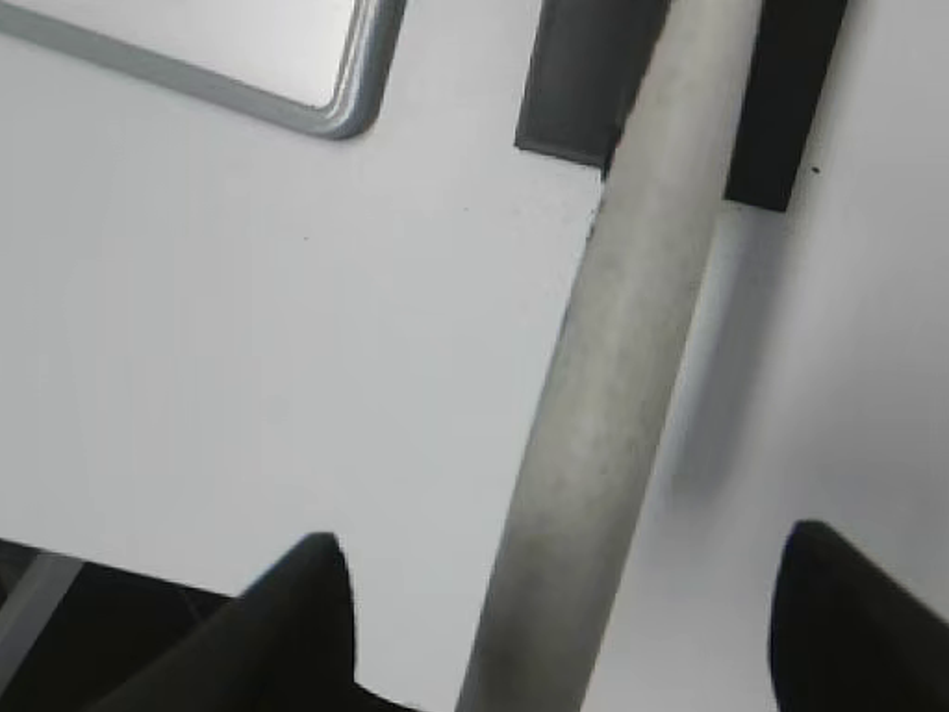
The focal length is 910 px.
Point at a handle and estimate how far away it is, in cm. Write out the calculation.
Location: (601, 397)
Edge pixels: (554, 350), (674, 384)
Size in pixels = √((674 − 554)² + (384 − 350)²) = 125 px
Actual size ≈ 1.7 cm
Depth = focal length × actual size / size in pixels = 910 × 1.7 / 125 = 12.4 cm
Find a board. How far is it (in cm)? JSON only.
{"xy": [328, 102], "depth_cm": 25.2}
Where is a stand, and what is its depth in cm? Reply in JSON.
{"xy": [590, 73], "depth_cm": 24.8}
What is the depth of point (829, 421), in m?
0.274
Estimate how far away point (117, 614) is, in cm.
31.9
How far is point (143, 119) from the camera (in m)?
0.262
